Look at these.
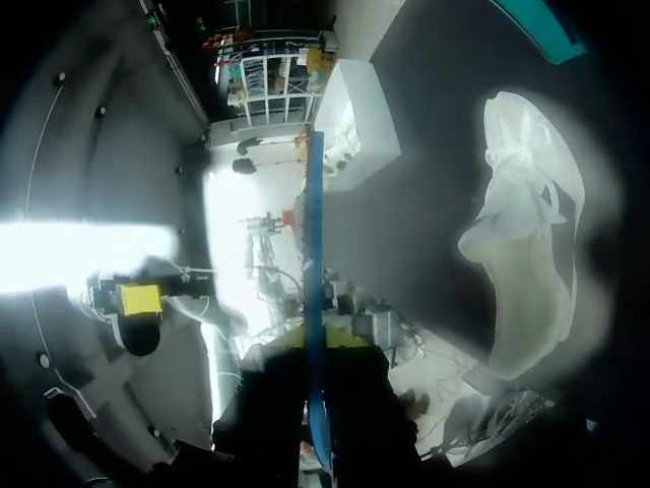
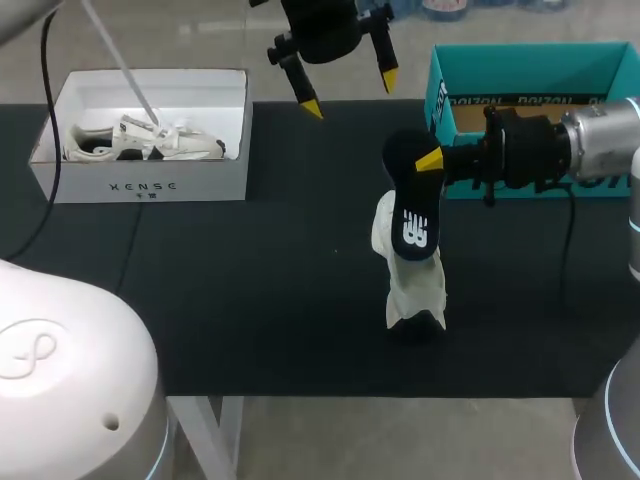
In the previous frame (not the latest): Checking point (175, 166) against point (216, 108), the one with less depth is point (175, 166).
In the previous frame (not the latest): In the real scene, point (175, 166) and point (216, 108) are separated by 203 centimeters, point to point.
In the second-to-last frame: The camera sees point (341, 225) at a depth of 97 centimeters.
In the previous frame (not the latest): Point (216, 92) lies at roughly 398 centimeters from the camera.
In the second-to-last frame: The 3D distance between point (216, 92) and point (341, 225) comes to 553 centimeters.
